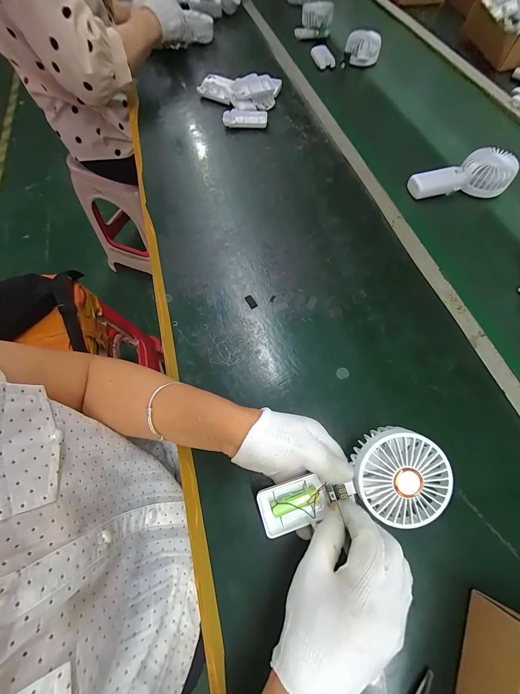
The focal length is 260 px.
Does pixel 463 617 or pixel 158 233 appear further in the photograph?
pixel 158 233

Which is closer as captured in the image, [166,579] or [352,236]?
[166,579]

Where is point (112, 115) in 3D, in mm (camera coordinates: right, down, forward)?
(-384, -604, 671)

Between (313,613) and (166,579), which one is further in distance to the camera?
(166,579)

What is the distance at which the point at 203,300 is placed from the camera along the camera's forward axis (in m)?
0.396

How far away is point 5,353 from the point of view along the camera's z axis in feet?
0.832

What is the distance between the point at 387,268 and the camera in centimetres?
40.5

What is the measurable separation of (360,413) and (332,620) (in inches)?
7.53

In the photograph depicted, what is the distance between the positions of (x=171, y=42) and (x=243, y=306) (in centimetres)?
78.6

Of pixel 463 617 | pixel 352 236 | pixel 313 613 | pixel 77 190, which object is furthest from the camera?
pixel 77 190

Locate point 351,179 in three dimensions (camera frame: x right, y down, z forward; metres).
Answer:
(0.173, -0.315, 0.483)

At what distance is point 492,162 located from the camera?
448 millimetres

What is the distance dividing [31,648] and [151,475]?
0.548 feet

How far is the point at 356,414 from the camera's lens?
31.9 cm

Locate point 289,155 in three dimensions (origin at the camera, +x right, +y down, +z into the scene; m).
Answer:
(0.060, -0.385, 0.518)

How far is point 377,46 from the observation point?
653 mm

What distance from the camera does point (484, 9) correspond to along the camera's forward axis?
2.181 ft

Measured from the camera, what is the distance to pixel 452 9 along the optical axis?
83.2 cm

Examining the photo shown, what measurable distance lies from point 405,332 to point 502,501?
21.1 centimetres

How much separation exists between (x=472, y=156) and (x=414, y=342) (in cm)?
40.4

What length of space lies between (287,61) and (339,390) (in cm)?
126.0

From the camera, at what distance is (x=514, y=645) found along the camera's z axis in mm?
193

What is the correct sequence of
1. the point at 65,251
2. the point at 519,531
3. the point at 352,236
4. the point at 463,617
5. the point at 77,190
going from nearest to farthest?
the point at 463,617 < the point at 519,531 < the point at 352,236 < the point at 77,190 < the point at 65,251
